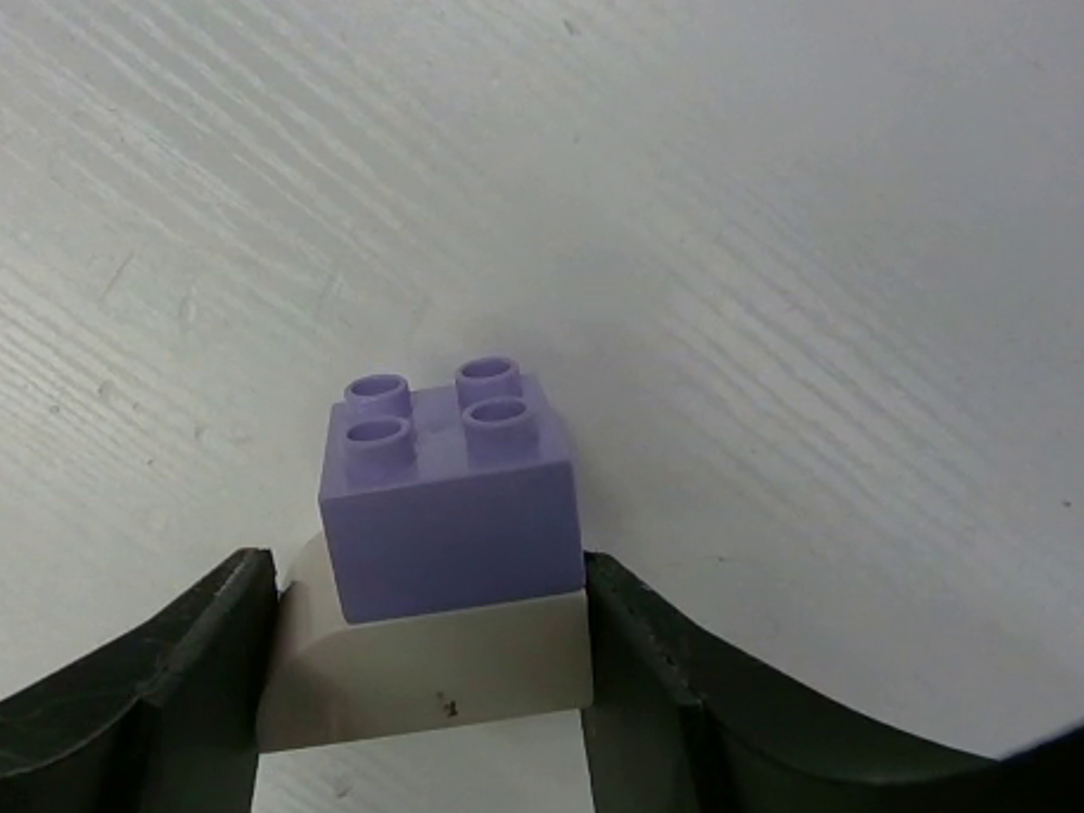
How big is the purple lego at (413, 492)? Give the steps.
Actual size ≈ 3.1 cm
Endpoints: (322, 506), (573, 468)
Size in pixels = √((573 - 322)² + (506 - 468)²) = 254 px
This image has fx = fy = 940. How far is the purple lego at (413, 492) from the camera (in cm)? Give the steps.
Depth = focal length · actual size / size in pixels = 940 · 3.1 / 254 = 11.5 cm
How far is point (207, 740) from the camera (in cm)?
10.9
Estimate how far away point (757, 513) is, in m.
0.157
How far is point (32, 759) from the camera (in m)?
0.070
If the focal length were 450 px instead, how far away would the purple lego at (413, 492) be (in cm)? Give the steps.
Depth = focal length · actual size / size in pixels = 450 · 3.1 / 254 = 5.5 cm
